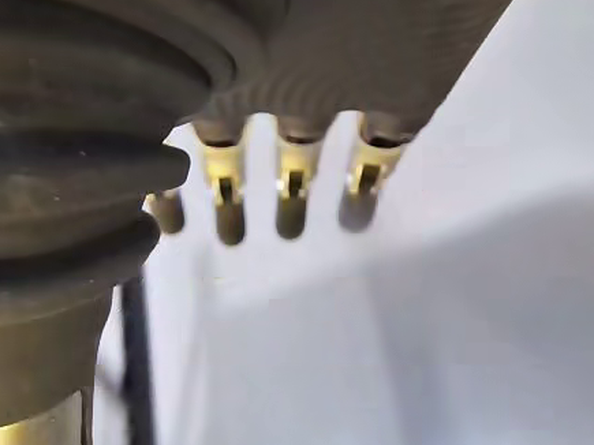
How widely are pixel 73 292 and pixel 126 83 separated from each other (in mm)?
35

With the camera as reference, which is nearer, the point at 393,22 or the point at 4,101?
the point at 4,101

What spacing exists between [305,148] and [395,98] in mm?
43

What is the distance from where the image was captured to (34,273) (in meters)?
0.059

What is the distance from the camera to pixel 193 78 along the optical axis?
65mm

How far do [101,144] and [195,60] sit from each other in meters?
0.020

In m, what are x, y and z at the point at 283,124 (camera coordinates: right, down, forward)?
(-0.004, -0.024, 0.108)

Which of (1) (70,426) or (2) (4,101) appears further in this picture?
(1) (70,426)

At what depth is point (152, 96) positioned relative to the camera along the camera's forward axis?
62 millimetres

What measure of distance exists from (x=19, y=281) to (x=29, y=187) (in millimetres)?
17

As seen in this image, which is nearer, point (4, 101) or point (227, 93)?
point (4, 101)

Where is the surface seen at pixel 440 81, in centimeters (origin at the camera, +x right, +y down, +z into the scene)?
(2.8, -2.8, 9.0)

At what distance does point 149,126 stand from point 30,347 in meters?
0.045

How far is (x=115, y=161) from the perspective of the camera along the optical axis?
60 mm

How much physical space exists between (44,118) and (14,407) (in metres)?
0.058

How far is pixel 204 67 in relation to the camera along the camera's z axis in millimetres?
68

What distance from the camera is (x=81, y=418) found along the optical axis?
86mm

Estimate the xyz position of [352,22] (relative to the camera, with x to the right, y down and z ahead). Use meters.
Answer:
(0.008, -0.031, 0.071)

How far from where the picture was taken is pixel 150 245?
7.9 cm

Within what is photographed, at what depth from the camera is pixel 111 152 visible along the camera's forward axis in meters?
0.060

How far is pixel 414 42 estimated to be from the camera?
78 millimetres
